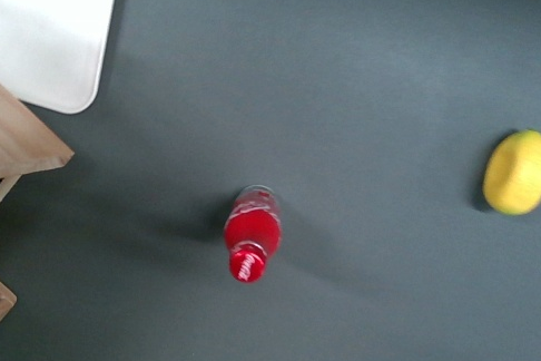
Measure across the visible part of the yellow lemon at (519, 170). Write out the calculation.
Actual span ≈ 8.2 cm
Opposite edges: (503, 212), (535, 132)
Span in the image = √((535 - 503)² + (212 - 132)²) = 86 px
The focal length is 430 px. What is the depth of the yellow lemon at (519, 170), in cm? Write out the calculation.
Distance from the camera = focal length · actual span / span in the image = 430 · 8.2 / 86 = 41.0 cm
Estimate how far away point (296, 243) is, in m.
0.511
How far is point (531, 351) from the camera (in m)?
0.518
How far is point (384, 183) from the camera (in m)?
0.479
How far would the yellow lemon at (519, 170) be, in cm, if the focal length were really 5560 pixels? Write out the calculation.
Distance from the camera = focal length · actual span / span in the image = 5560 · 8.2 / 86 = 530.1 cm
